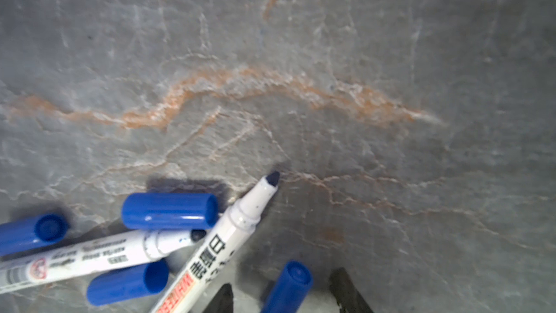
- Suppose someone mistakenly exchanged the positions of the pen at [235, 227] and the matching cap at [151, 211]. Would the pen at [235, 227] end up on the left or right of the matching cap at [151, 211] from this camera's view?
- Left.
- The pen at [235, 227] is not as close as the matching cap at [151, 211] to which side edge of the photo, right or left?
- Left.
